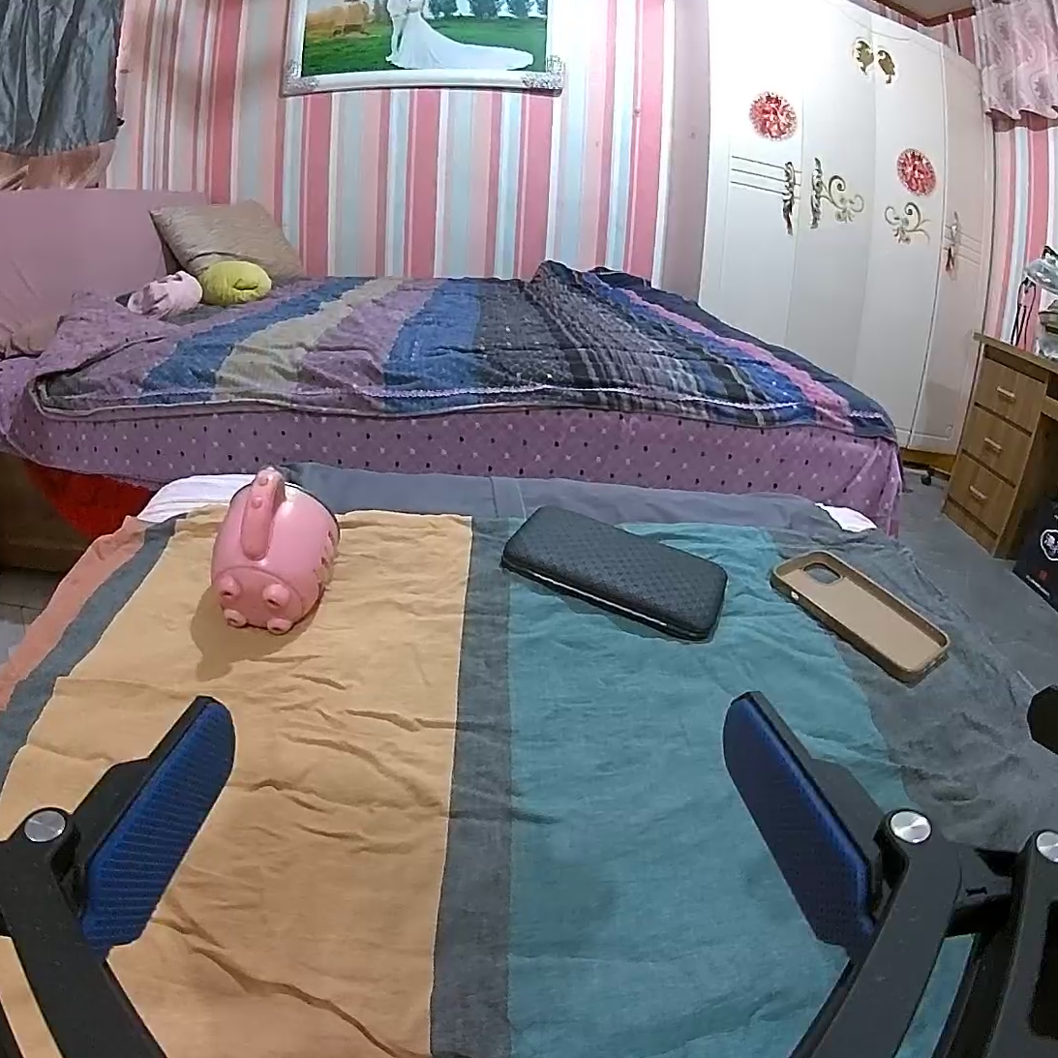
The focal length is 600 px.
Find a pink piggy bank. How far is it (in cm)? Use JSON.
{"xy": [273, 561], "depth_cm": 33.1}
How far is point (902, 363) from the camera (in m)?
2.099
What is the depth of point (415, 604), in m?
0.381
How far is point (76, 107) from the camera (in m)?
1.252
